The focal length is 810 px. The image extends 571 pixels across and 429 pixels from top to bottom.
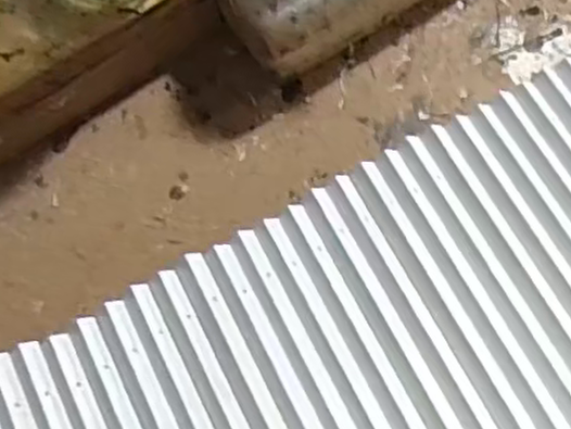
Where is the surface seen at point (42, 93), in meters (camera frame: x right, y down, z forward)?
(-0.164, -0.082, 0.580)

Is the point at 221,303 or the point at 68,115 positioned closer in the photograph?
the point at 221,303

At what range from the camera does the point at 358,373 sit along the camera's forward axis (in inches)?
18.05

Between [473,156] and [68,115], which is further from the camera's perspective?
[68,115]

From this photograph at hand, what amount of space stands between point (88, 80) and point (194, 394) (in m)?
0.25

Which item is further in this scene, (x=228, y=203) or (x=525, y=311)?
(x=228, y=203)

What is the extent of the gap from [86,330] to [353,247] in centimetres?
15.9

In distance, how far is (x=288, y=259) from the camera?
0.49 m

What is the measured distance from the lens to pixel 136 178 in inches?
23.99

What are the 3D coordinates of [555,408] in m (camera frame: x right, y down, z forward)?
(0.149, 0.108, 0.435)

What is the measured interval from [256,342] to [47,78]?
0.24m

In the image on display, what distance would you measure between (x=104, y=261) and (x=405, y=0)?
0.963ft

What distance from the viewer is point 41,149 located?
60.7cm

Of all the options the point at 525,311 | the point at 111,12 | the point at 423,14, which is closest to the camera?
the point at 525,311

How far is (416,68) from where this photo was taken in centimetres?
62.2

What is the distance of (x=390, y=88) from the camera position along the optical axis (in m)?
0.62

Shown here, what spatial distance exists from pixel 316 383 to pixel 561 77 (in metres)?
0.25

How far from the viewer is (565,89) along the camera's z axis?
1.644 feet

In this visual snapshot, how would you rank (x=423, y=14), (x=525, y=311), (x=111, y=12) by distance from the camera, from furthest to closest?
1. (x=423, y=14)
2. (x=111, y=12)
3. (x=525, y=311)

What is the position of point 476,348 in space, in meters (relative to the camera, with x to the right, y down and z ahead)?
(0.108, 0.076, 0.452)

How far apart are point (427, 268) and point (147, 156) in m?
0.24

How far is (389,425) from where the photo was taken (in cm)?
44.5

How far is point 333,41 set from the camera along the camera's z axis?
0.60m
